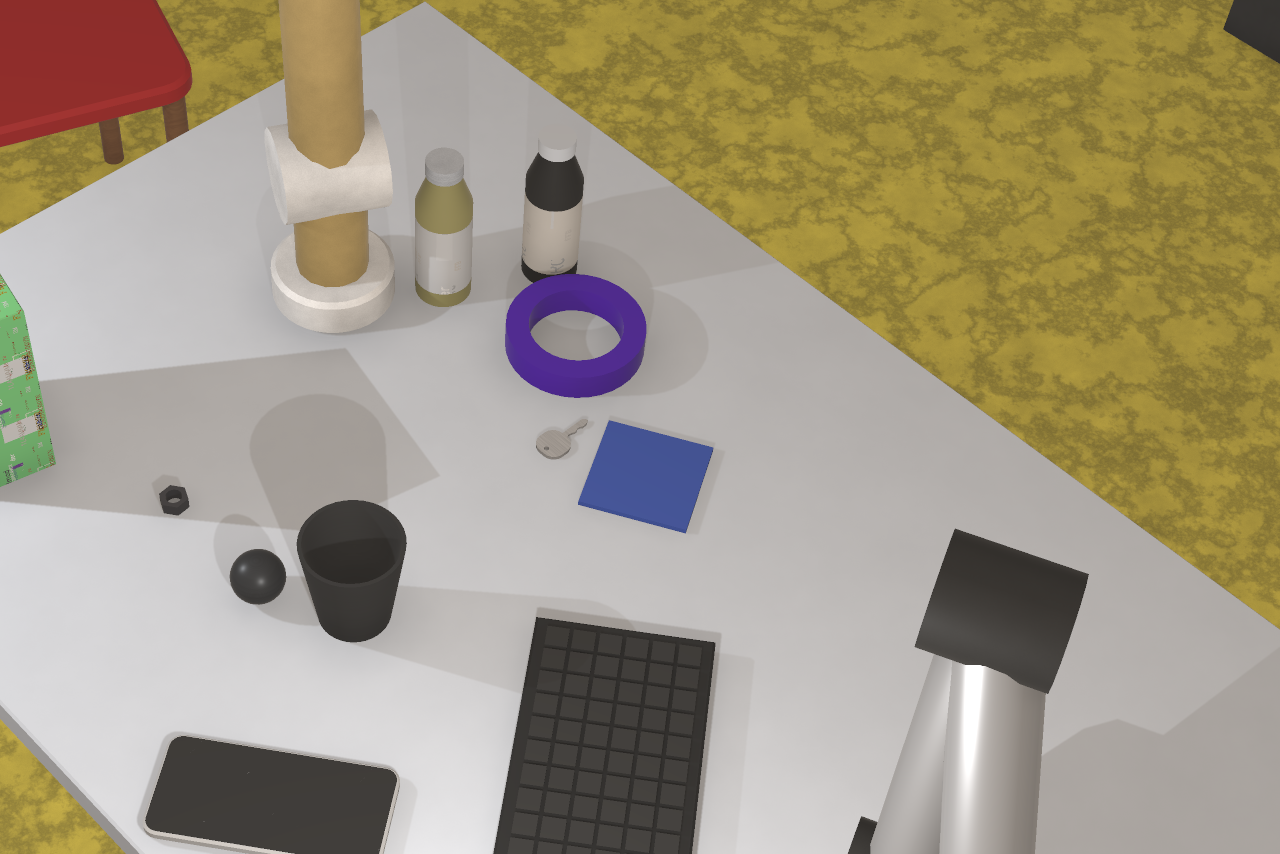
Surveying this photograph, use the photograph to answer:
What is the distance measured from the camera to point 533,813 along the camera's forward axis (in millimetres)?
1411

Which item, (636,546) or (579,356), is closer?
(636,546)

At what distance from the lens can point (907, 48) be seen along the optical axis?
3348mm

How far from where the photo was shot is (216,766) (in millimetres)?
1422

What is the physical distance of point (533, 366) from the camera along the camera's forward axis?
165.4cm

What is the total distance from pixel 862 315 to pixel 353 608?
63.56 inches

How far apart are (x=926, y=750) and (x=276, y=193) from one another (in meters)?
0.728

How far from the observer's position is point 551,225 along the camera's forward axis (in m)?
1.687

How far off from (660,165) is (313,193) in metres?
1.587

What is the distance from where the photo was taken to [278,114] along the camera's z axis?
185.0 cm

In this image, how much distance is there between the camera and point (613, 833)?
1403mm

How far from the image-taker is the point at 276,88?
187.1 centimetres

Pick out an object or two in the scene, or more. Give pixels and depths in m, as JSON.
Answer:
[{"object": "bottle", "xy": [443, 231], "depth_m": 1.652}]

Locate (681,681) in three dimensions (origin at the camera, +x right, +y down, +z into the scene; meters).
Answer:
(0.029, 0.179, 1.484)

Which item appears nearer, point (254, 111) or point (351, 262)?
point (351, 262)

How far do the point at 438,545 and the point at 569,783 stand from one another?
0.230 meters

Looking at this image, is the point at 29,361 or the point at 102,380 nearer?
the point at 29,361

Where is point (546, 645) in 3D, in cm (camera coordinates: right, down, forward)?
(-6.6, 15.5, 149.6)
